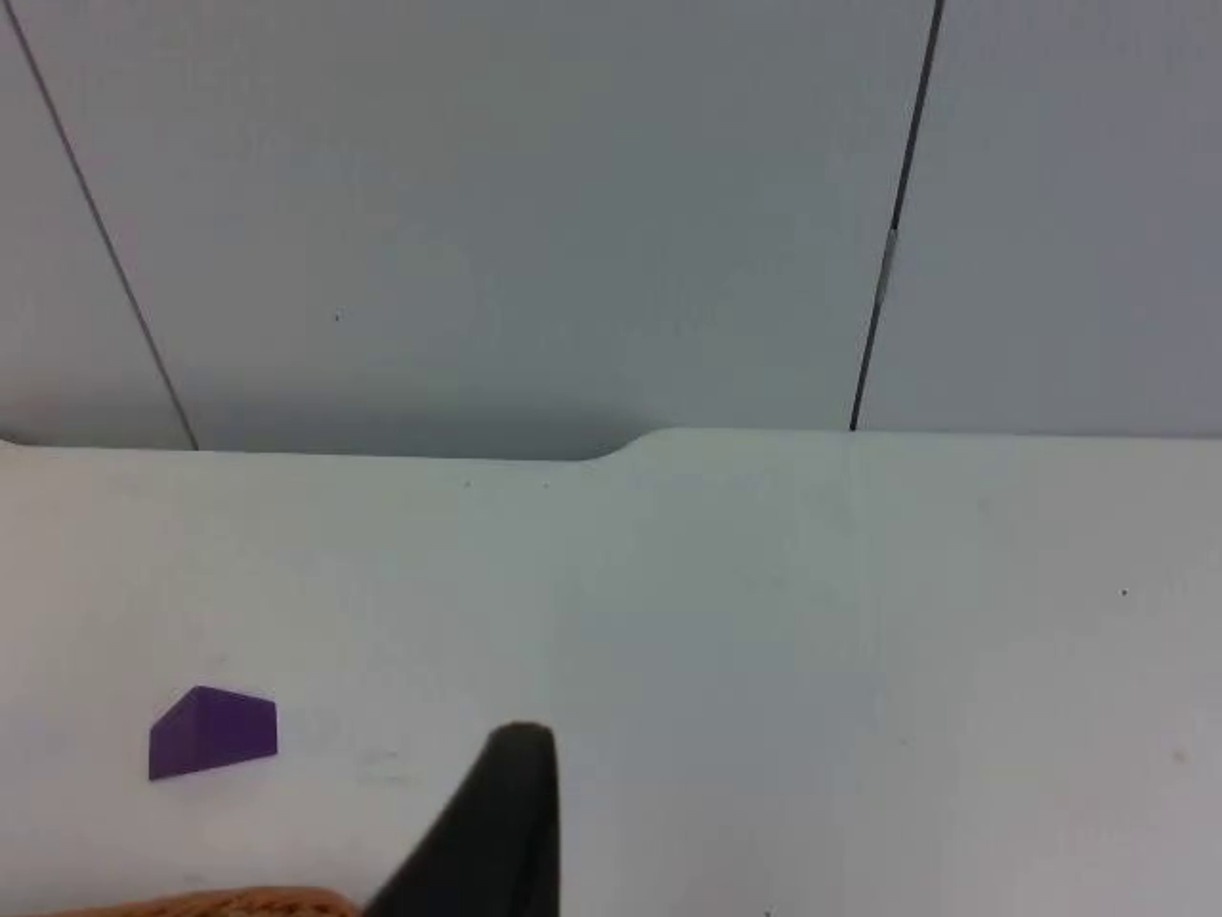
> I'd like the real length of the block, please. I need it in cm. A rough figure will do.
6 cm.
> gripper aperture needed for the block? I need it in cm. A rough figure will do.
Somewhere near 4 cm.
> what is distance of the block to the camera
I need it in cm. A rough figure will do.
Looks like 55 cm.
